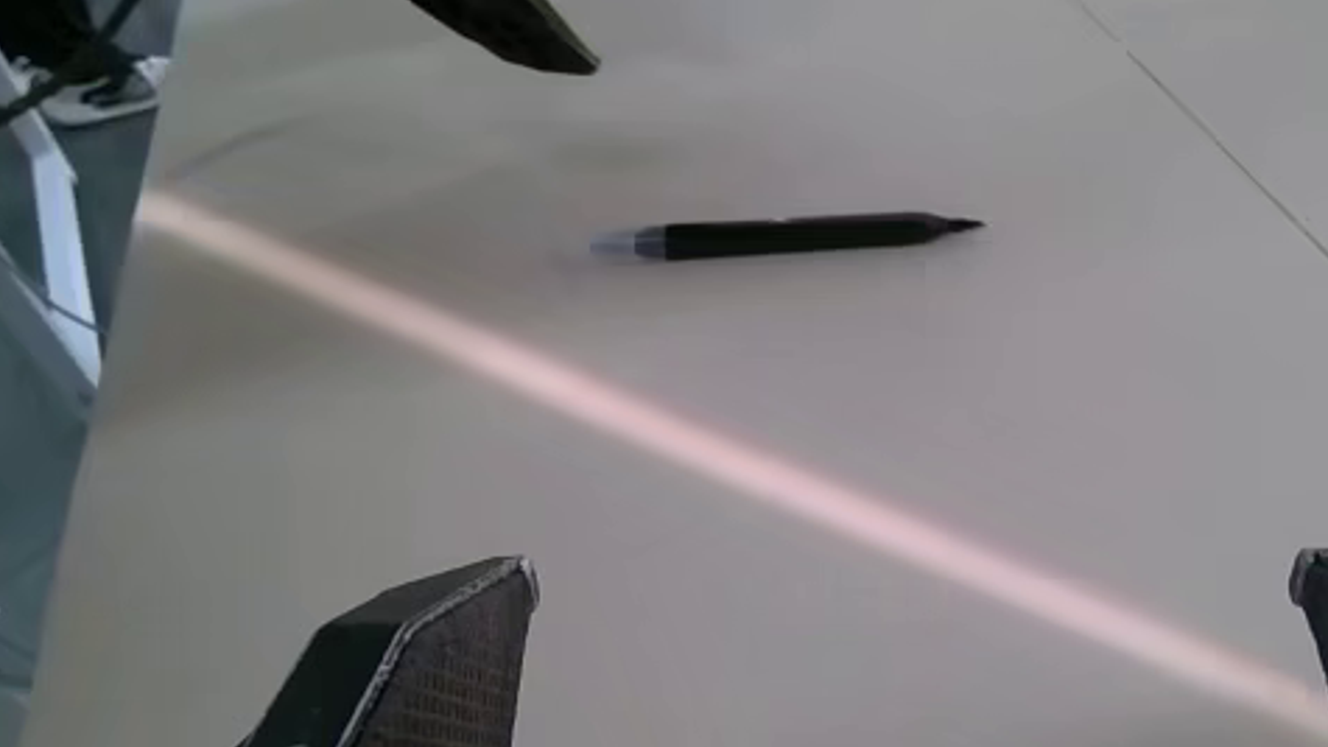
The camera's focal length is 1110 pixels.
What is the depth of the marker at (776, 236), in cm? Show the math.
Actual size ≈ 13.1 cm
Endpoints: (594, 247), (982, 225)
Size in pixels = √((982 - 594)² + (247 - 225)²) = 389 px
Distance from the camera = focal length × actual size / size in pixels = 1110 × 13.1 / 389 = 37.4 cm
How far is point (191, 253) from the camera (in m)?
0.387
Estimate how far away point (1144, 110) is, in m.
0.417
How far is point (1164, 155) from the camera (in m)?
0.397
